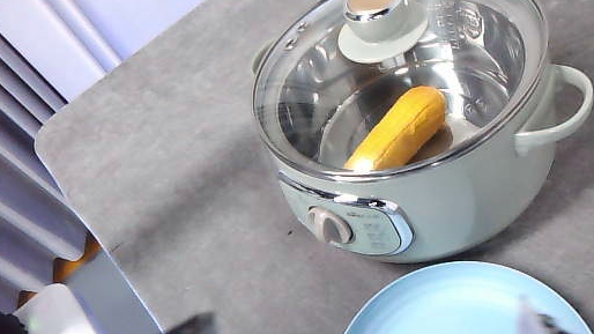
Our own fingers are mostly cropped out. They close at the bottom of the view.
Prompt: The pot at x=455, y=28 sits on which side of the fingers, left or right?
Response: right

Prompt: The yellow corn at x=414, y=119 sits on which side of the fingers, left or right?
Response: right

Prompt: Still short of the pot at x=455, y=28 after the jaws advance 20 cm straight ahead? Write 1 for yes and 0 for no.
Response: 1

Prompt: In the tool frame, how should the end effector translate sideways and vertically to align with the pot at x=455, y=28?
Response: 0.077 m to the right and 0.065 m up

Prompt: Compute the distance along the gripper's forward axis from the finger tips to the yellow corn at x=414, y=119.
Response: approximately 0.332 m

